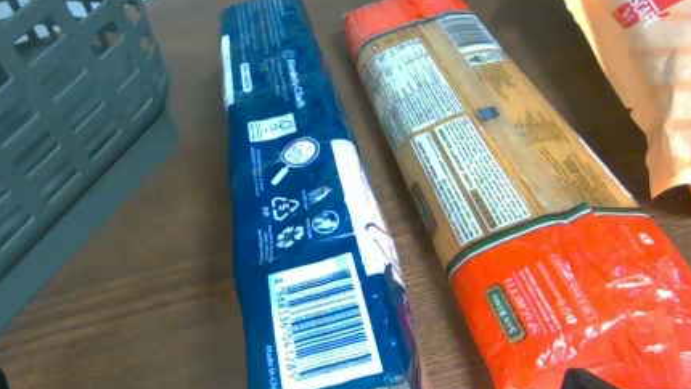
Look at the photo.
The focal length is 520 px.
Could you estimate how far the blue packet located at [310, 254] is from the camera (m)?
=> Roughly 0.18 metres from the viewpoint.
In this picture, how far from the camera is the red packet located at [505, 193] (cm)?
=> Roughly 24 centimetres.
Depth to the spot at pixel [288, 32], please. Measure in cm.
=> The depth is 29 centimetres.
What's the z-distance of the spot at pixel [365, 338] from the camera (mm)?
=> Approximately 160 millimetres.
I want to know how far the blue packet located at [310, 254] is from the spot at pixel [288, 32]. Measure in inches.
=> My estimate is 6 inches.
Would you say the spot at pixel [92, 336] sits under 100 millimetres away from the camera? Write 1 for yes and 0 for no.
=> 0
